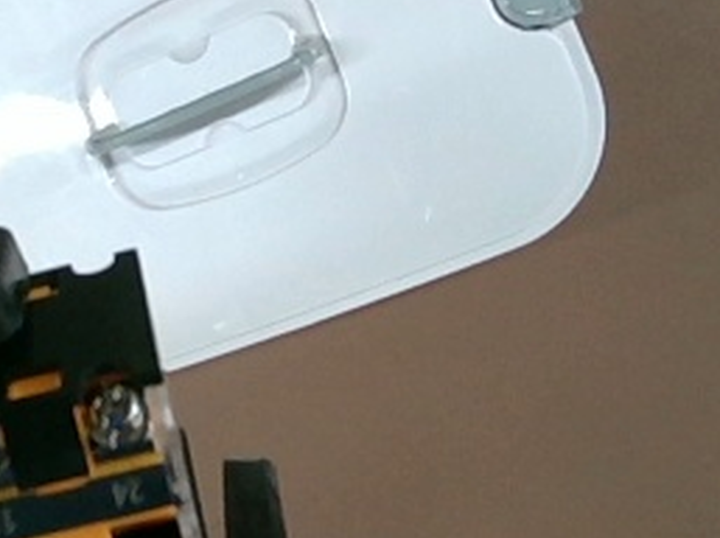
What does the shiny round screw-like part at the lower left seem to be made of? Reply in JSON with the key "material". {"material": "metal"}
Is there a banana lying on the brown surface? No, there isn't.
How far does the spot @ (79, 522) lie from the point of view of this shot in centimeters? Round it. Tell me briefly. Roughly 11 cm from the viewpoint.
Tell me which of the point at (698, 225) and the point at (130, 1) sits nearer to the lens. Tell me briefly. The point at (130, 1) is closer.
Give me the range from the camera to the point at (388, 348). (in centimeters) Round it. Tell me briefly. 68 cm.
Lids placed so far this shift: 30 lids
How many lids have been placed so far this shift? 30 lids
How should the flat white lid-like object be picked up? Grip it by the grey bar across its recess and lift it gently.
